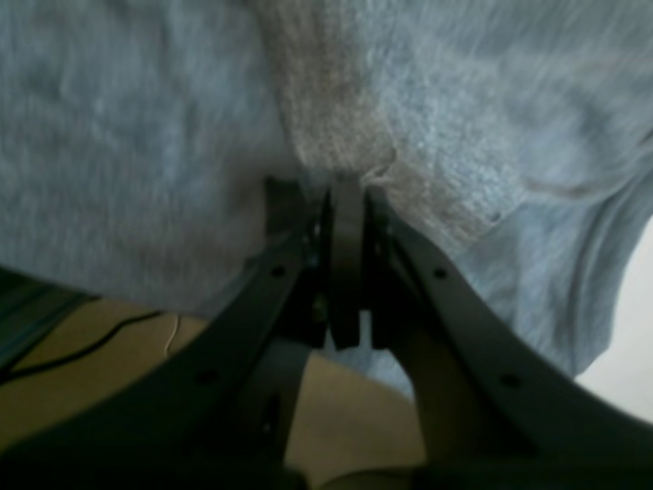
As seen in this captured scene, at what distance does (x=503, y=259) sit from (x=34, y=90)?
8.68 inches

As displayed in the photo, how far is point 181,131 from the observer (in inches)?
6.63

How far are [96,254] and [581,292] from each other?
0.245 meters

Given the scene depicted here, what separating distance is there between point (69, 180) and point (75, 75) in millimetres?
46

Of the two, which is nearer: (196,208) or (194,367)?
(194,367)

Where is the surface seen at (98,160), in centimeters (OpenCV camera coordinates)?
(-10.1, -3.8, 17.6)

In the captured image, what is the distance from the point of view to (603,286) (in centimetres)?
17.8

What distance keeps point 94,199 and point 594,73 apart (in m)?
0.231

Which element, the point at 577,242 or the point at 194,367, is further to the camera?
the point at 577,242

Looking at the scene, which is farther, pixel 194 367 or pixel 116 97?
pixel 116 97

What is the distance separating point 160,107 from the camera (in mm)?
165

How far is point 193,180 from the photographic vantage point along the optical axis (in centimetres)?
17.6

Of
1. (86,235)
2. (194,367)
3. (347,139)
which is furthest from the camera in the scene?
(86,235)

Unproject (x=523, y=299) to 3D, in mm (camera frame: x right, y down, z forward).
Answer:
(103, 29, 187)

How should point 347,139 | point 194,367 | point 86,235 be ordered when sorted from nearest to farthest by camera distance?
1. point 194,367
2. point 347,139
3. point 86,235

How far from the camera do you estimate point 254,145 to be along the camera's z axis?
17.0 cm

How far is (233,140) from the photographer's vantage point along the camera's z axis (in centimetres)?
16.9

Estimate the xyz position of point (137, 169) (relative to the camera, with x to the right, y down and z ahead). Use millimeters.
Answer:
(-85, -34, 175)

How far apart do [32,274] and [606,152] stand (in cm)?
28.1

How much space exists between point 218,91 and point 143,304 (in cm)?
11.4

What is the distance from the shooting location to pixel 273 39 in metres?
0.143

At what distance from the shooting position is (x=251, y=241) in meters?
0.186

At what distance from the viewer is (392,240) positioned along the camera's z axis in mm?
95
